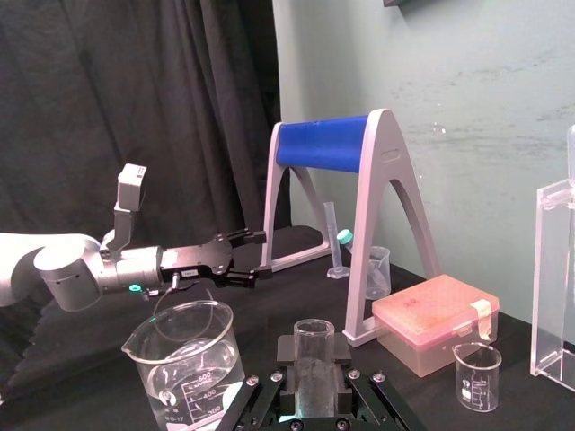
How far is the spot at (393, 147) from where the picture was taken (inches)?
Around 16 in

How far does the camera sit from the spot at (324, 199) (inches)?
Around 53 in

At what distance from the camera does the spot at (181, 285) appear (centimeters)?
Around 49 cm

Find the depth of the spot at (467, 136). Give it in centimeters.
Around 73 cm

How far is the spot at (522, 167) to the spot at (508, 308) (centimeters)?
Around 31 cm

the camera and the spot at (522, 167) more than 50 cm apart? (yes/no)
Yes

